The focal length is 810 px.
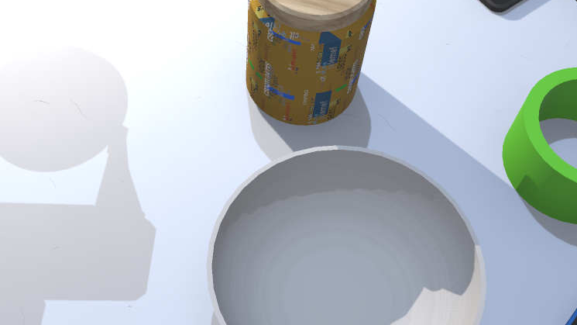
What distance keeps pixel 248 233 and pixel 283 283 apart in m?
0.04

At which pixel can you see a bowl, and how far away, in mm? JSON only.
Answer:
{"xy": [345, 265], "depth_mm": 512}

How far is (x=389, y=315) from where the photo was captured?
19.56 inches

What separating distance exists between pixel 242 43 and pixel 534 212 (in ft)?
0.79

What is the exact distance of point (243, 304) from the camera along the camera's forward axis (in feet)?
1.57

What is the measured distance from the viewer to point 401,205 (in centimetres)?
51.0

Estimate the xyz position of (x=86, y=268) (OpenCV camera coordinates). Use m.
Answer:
(-0.126, 0.066, 0.504)

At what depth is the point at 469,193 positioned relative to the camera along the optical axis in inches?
21.65

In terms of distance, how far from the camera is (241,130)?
1.849 ft

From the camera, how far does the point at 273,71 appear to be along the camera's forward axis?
0.52 m

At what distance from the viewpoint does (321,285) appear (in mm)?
504

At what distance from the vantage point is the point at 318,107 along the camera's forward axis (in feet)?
1.79

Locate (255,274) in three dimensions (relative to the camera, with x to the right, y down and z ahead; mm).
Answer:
(-20, 69, 496)

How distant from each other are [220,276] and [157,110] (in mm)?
153
